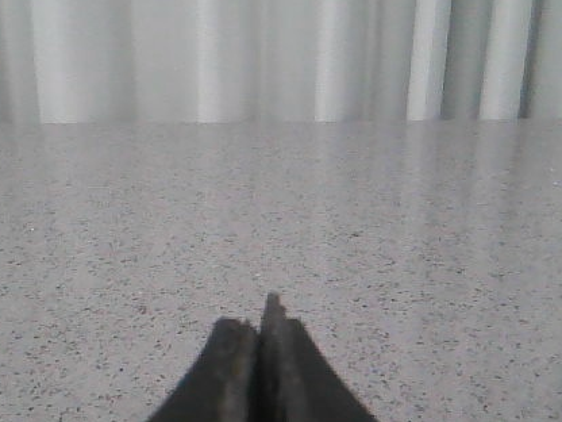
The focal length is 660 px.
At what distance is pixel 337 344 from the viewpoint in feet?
1.004

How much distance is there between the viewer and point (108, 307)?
336 millimetres

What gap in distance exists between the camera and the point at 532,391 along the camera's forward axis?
0.903ft

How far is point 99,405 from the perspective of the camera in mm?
261

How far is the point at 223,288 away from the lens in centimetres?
35.7

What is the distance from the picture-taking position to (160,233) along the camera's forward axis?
43.0 centimetres

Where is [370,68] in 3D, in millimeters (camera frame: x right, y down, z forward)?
(101, -161, 754)

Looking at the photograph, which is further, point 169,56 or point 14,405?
point 169,56

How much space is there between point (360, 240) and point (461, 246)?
0.062 metres

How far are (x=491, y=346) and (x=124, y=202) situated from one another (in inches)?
11.33

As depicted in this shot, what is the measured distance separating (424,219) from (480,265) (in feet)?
0.253

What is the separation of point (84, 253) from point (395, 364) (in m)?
0.204

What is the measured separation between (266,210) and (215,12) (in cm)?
31.4

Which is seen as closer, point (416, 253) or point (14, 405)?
point (14, 405)

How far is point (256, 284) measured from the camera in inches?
14.27

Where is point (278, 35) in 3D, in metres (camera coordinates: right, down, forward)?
(-0.002, -0.193, 0.732)

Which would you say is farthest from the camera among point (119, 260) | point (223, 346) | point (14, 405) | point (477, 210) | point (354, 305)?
point (477, 210)

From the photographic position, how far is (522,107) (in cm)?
80.0

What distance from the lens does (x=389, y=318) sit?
33.0 cm

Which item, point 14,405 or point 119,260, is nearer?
point 14,405

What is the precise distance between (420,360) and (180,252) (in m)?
0.168

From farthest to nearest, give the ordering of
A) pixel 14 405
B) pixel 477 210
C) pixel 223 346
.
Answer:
1. pixel 477 210
2. pixel 14 405
3. pixel 223 346

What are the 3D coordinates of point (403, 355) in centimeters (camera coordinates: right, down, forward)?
(5.5, 6.4, 29.8)
